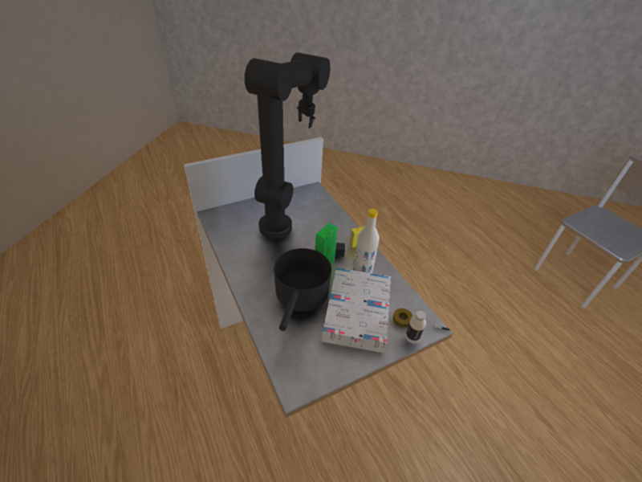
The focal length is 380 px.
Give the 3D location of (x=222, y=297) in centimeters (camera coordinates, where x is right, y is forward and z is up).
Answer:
(-54.9, 211.4, -31.6)

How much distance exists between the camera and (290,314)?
1.14 metres

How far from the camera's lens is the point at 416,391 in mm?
2049

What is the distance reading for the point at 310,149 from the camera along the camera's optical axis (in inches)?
69.19

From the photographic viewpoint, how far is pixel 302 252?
1385 millimetres

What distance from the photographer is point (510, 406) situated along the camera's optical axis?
2.01 metres

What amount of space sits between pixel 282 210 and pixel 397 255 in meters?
1.51

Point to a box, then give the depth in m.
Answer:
[327,241], 1.356 m

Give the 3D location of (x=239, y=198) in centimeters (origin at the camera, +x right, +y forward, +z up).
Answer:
(-37.6, 174.6, 19.4)

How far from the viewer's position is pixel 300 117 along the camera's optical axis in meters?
1.57

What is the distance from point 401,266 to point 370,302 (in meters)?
1.52

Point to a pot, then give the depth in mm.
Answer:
[301,276], 1421 mm

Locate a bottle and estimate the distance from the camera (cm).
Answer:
(416, 327), 118.0 cm

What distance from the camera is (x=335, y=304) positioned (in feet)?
4.15

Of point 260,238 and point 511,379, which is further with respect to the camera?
point 511,379

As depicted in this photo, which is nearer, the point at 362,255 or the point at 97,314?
the point at 362,255

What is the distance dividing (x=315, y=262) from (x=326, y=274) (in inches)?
2.37

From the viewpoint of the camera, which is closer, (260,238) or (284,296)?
(284,296)

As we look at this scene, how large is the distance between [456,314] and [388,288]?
1324mm

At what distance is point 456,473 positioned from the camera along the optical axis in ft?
5.79
